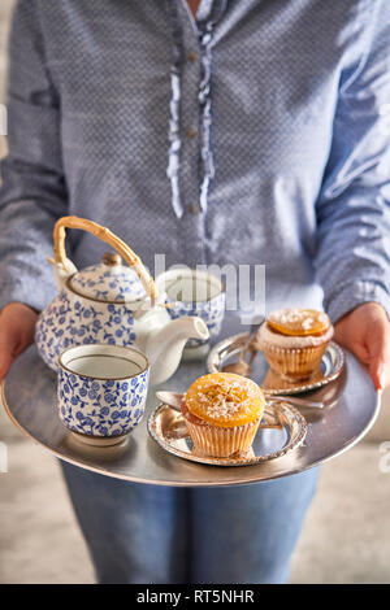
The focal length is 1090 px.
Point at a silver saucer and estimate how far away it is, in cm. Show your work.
Location: (263, 448)
Endpoints: (151, 435), (304, 435)
Span in the image = 304 − 151 = 153 px
Real span ≈ 13.6 cm
Depth = focal length × real span ÷ span in the image = 1090 × 13.6 ÷ 153 = 96.9 cm
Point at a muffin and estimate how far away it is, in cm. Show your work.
Location: (222, 413)
Endpoints: (212, 456), (233, 373)
Span in the image = √((233 − 212)² + (456 − 373)²) = 86 px
Real span ≈ 7.4 cm
Depth = focal length × real span ÷ span in the image = 1090 × 7.4 ÷ 86 = 93.8 cm
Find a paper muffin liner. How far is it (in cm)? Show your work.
Location: (221, 438)
Endpoints: (190, 435), (254, 438)
Span in the image = √((254 − 190)² + (438 − 435)²) = 64 px
Real span ≈ 5.5 cm
Depth = focal length × real span ÷ span in the image = 1090 × 5.5 ÷ 64 = 93.7 cm
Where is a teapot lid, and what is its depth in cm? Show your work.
Location: (108, 282)
Endpoints: (70, 278), (143, 287)
Span in the image = √((143 − 70)² + (287 − 278)²) = 74 px
Real span ≈ 6.8 cm
Depth = focal length × real span ÷ span in the image = 1090 × 6.8 ÷ 74 = 100.2 cm
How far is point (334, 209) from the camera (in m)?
1.20
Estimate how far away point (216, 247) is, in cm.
117.3
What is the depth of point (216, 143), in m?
1.14
